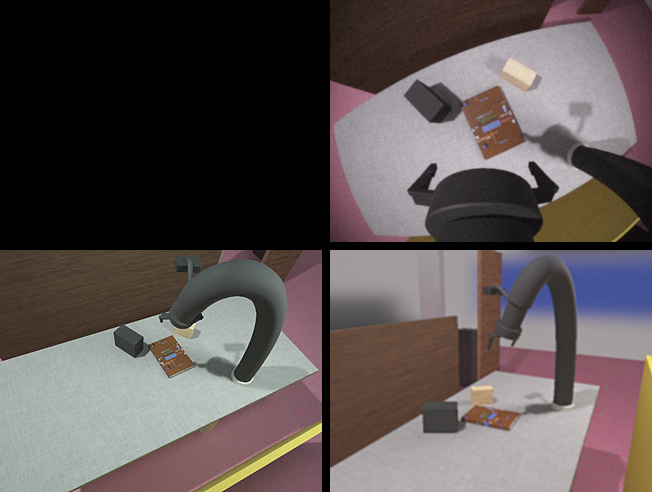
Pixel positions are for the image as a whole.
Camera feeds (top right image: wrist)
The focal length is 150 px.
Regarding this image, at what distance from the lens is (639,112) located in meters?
1.125

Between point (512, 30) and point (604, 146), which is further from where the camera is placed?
point (512, 30)

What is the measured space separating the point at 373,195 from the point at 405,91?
451 mm

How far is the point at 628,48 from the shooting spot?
1154mm

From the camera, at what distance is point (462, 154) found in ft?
1.425

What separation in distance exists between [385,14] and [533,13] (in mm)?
775

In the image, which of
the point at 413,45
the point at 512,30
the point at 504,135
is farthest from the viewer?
the point at 512,30

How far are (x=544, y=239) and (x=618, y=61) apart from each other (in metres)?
1.791

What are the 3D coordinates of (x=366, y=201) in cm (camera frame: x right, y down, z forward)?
(-53.5, 36.6, 42.0)

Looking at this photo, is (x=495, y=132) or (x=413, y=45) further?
(x=413, y=45)

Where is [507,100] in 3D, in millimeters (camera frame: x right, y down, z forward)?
(49, -60, 442)

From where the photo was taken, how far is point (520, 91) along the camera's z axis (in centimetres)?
44.3

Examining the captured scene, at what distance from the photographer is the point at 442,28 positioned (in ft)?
1.946

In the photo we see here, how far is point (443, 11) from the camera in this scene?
0.489m

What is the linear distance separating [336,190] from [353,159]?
69.67 inches

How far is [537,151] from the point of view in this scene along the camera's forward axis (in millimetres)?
437

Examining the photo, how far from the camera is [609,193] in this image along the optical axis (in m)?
0.479

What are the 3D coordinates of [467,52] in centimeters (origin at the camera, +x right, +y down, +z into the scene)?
(-7.7, -22.3, 44.6)

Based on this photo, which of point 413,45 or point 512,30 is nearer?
point 413,45

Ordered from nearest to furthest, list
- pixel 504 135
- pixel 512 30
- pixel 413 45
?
1. pixel 504 135
2. pixel 413 45
3. pixel 512 30

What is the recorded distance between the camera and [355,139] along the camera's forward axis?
0.429 meters

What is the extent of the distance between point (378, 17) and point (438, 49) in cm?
43.1

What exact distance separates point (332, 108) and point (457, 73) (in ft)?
6.489
